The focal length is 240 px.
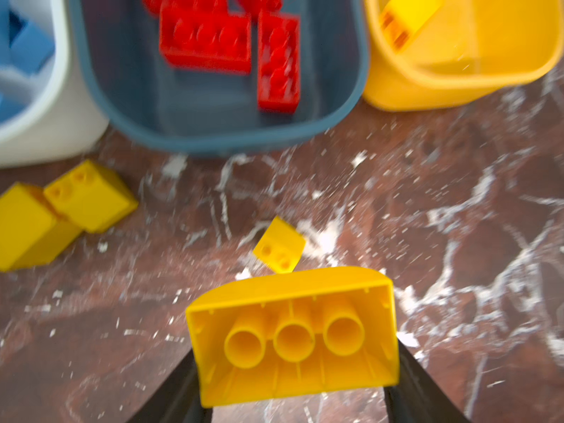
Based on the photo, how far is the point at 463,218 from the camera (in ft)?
0.721

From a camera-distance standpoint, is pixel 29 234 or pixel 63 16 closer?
pixel 63 16

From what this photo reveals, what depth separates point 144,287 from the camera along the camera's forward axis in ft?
0.625

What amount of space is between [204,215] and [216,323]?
0.132m

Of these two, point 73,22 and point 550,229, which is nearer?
point 73,22

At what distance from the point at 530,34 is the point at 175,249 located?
1.104ft

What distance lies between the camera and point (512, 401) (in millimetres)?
214

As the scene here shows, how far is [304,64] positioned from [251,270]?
6.86 inches

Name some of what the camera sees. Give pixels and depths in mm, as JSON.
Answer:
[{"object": "yellow oblong lego", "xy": [293, 330], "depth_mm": 72}]

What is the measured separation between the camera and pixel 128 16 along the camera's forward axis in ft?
0.596

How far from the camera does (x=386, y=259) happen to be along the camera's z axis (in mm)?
210

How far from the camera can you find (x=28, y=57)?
0.175m

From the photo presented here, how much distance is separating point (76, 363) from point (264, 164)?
0.197m

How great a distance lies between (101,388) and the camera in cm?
18.4

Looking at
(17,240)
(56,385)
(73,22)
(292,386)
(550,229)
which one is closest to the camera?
(292,386)

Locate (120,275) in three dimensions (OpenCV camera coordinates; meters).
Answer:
(-0.123, 0.045, 0.189)

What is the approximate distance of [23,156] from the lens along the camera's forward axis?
16.0cm

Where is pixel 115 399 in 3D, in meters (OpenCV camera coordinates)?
(-0.123, 0.130, 0.185)
